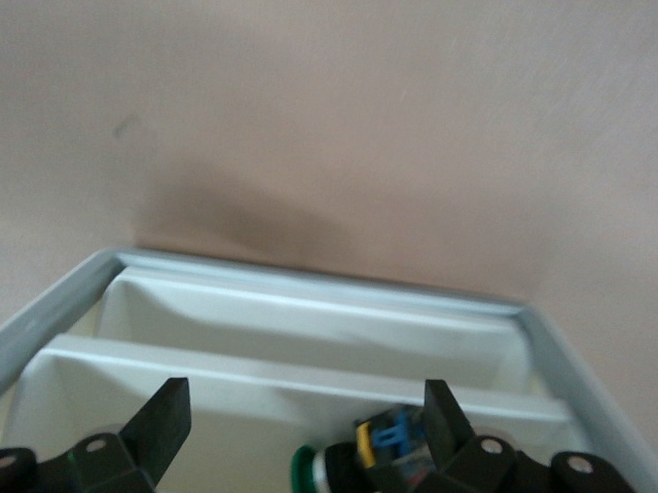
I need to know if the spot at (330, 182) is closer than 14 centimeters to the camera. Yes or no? No
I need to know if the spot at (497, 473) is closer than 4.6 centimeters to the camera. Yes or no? No
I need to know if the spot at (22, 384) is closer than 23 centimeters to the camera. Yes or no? Yes
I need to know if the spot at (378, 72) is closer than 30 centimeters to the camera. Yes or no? Yes
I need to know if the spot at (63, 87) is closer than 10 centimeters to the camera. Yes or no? No
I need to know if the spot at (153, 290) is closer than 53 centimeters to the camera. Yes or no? Yes
